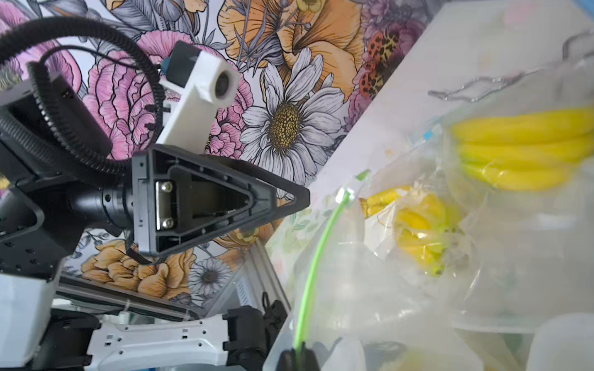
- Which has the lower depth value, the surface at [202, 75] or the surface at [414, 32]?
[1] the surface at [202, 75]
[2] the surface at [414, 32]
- 1
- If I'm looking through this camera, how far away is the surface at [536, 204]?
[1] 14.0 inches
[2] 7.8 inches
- 1
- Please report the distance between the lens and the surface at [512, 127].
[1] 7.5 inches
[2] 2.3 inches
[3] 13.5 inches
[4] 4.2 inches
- 3
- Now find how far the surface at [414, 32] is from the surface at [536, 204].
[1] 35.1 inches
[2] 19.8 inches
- 2
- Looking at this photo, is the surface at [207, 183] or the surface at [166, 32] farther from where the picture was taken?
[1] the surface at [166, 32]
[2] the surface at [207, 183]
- 1
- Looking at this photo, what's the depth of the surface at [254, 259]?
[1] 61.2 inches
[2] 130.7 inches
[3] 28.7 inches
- 3
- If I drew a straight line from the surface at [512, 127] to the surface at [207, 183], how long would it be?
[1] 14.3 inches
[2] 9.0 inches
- 1
